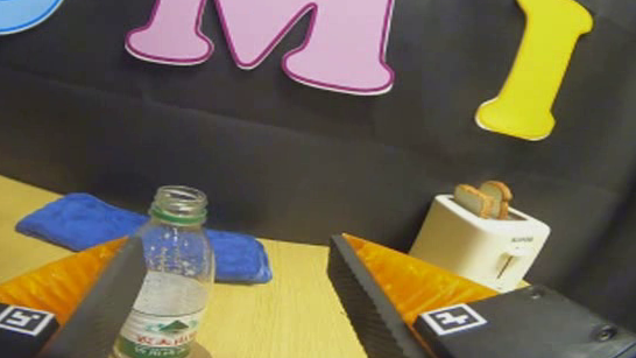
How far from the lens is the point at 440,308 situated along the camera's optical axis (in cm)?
10.2

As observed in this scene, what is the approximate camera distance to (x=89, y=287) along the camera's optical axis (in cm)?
9.6

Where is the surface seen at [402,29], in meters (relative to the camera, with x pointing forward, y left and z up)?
(0.588, -0.153, 0.273)

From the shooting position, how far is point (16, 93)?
519 mm

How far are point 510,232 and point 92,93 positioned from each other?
73.9 centimetres

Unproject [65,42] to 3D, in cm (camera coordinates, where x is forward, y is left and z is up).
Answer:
(50.9, 42.0, 26.1)

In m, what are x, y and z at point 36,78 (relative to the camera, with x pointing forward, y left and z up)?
(0.518, 0.486, 0.193)

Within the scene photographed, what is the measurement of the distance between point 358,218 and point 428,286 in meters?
0.574

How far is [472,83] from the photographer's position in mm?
634

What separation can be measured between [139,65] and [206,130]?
16.5 centimetres

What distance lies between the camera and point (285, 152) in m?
0.627

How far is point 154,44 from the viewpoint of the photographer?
534 mm

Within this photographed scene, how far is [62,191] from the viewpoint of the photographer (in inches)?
23.60

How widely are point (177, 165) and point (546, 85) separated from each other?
2.382 ft

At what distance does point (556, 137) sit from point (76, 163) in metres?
0.947

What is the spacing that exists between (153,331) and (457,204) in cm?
57.0

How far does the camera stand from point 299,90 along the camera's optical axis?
1.951 ft

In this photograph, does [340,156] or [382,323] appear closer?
[382,323]

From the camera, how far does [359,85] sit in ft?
1.975

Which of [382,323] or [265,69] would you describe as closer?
[382,323]
